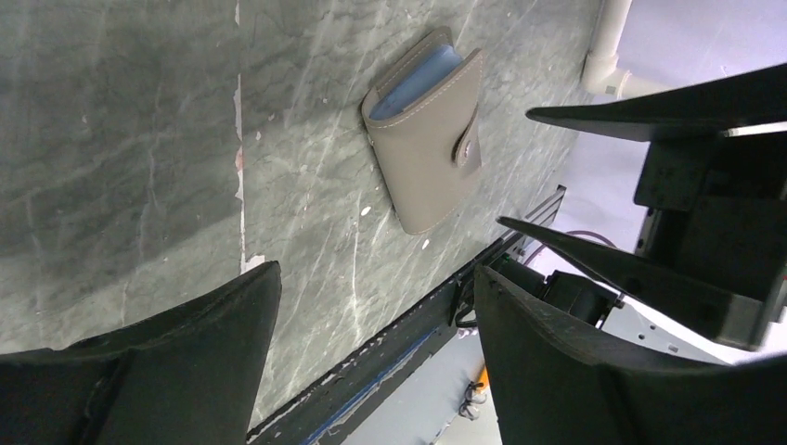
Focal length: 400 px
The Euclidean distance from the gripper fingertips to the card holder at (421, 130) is 89 millimetres.
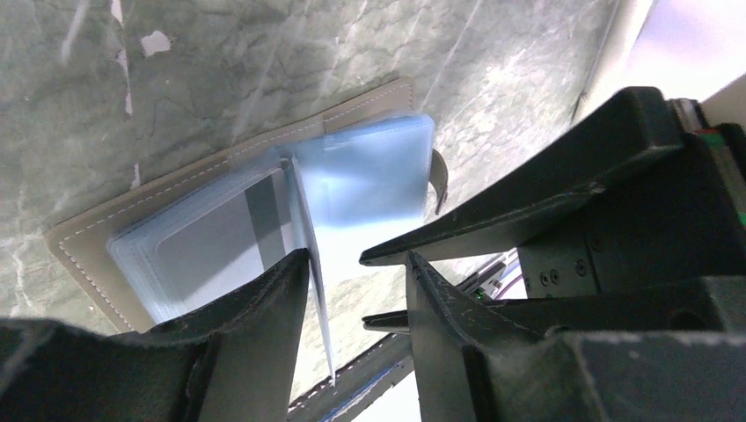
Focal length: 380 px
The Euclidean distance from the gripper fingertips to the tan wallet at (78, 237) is 92 millimetres.
